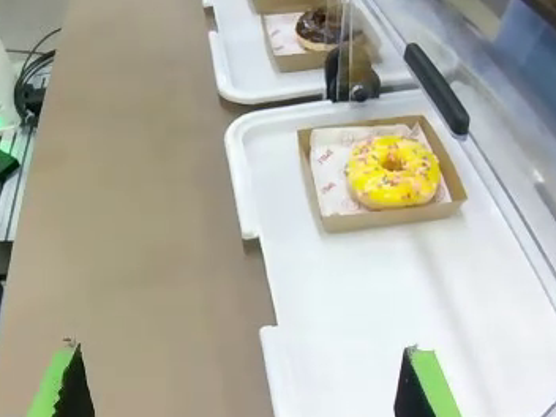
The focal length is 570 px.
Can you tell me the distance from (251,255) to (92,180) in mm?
215

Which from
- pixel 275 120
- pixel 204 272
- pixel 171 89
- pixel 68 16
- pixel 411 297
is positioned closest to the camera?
pixel 411 297

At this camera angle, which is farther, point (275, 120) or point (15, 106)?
point (15, 106)

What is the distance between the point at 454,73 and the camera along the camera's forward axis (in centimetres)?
38.2

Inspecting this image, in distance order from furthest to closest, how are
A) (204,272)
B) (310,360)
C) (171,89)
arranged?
(171,89) > (204,272) > (310,360)

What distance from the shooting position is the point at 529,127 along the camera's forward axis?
34.4cm

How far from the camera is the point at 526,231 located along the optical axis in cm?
28.7

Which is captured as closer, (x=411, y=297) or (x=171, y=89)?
(x=411, y=297)

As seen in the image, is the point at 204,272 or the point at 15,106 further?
the point at 15,106

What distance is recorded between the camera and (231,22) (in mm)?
829

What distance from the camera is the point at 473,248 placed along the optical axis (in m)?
0.512

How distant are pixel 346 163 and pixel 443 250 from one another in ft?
0.417

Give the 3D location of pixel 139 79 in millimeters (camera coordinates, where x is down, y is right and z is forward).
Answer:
(-176, -187, 752)

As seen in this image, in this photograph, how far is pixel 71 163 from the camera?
0.638m

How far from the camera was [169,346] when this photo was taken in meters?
0.465

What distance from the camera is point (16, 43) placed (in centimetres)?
249.2

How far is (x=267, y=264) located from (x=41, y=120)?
40.2cm

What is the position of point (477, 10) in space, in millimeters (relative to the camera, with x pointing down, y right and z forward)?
(-983, 1021, 2647)

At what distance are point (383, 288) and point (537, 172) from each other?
8.29 inches

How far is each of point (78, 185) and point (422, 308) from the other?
38.9cm

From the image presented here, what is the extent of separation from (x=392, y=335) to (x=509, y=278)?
12.6cm

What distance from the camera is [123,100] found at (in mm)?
723

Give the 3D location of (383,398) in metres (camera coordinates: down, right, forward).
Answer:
(0.144, 0.082, 0.416)
